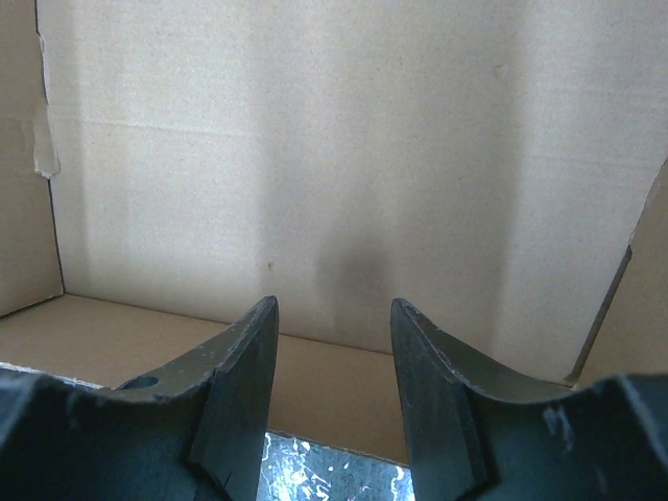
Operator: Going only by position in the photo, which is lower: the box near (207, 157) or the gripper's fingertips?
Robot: the gripper's fingertips
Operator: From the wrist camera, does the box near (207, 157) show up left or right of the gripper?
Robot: left
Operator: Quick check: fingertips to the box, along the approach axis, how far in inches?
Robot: 2.5 in
